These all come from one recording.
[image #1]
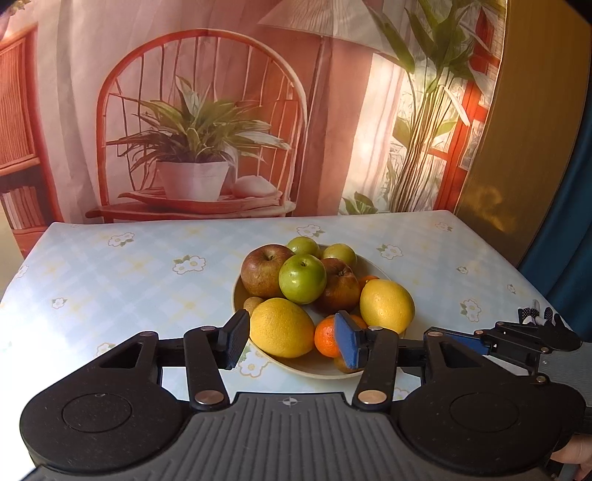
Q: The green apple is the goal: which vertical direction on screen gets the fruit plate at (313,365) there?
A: up
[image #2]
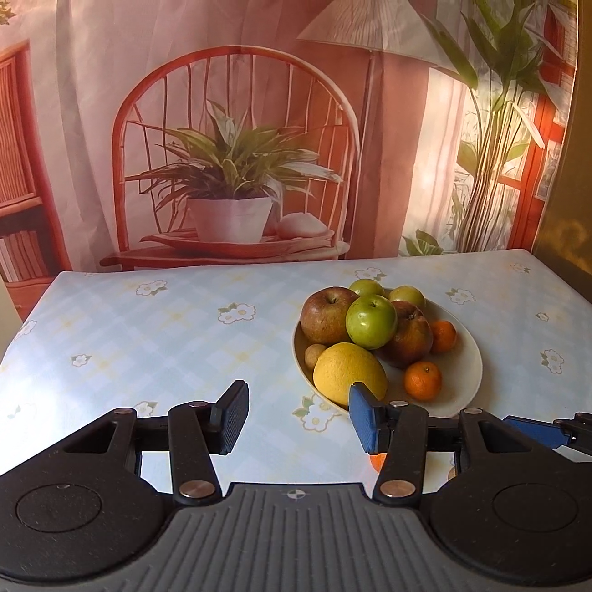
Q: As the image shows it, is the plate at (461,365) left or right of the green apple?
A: right
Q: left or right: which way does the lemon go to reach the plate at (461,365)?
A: right
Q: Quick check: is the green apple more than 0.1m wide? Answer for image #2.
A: no
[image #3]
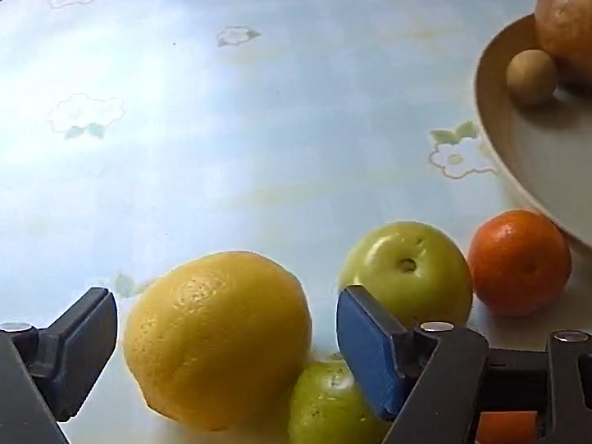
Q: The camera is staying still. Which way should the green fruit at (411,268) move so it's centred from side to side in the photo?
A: left
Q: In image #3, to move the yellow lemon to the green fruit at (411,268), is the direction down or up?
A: up
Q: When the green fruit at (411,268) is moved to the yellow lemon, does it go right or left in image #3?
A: left
